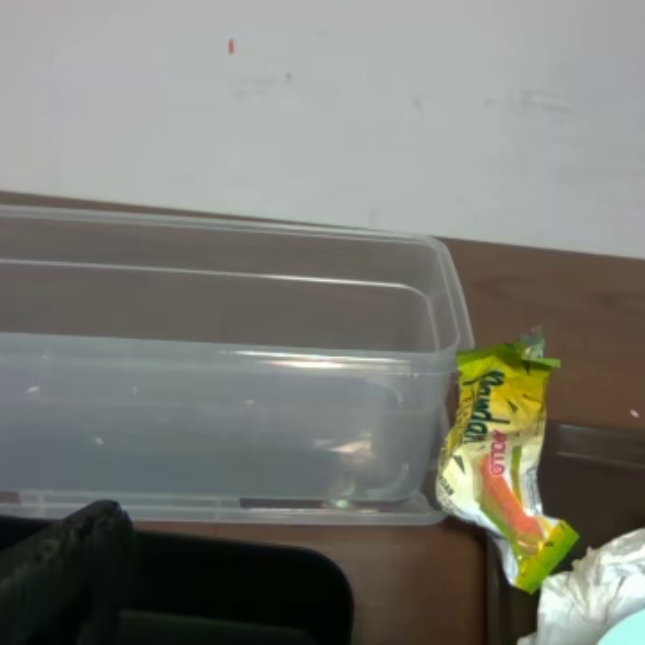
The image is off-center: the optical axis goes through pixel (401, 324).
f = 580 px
Input: How would the fingertips need to move, in inches along the camera axes x right, y down, z forward, to reach the small green-and-orange snack wrapper? Give x, y, z.
Output: 1.6, 0.9, 6.6
Input: If the gripper had to move its fingertip point to the white tissue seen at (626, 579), what x, y, z displacement in inches along the camera axes (x right, y down, z forward) would that be?
Output: 3.7, 2.8, 5.6
